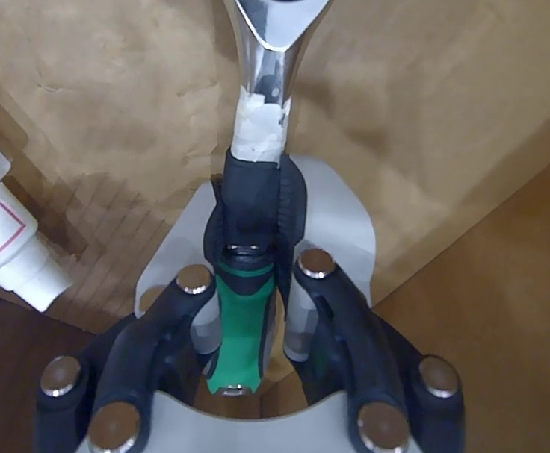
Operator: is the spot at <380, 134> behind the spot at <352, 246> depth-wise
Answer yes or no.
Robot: yes
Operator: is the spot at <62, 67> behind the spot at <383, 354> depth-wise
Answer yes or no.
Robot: yes
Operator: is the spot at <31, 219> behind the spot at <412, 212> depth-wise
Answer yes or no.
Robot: no
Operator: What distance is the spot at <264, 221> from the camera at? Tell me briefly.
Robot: Around 10.9 centimetres.
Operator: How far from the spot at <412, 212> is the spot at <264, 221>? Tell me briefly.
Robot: Close to 6.3 centimetres.
